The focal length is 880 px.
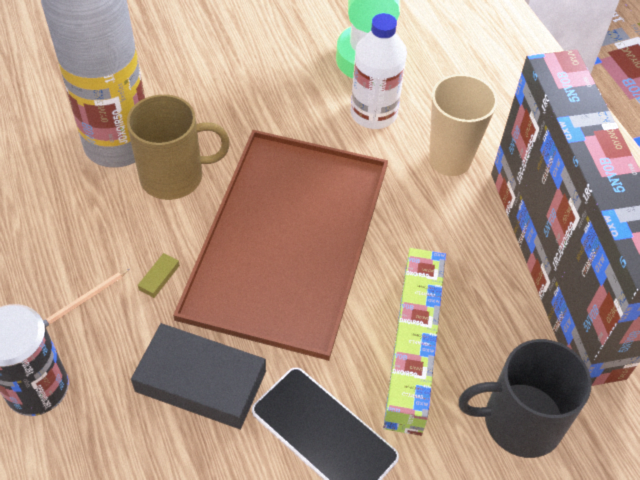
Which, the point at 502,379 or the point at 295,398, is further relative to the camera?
the point at 295,398

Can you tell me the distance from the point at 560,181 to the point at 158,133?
48.5 cm

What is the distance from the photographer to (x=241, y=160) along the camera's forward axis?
3.599 ft

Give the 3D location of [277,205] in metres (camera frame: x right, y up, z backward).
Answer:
(-0.052, 0.042, -1.070)

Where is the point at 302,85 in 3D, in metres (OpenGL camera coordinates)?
(-0.024, 0.209, -1.191)

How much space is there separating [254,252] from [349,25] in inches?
16.33

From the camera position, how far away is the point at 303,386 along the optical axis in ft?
3.045

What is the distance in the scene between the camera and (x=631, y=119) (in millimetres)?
2341

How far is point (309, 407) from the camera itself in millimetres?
915

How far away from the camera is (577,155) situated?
86.6cm

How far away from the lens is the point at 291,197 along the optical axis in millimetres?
1078

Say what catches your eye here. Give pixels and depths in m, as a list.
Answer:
- tray (284,245): 1.037 m
- phone (323,430): 0.901 m

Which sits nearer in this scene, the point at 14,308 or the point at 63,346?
the point at 14,308

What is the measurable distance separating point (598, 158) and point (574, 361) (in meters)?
0.200

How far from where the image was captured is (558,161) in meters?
0.904

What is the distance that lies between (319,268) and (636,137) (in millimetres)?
1559

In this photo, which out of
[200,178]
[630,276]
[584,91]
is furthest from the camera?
[200,178]

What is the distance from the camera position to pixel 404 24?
1.267 metres
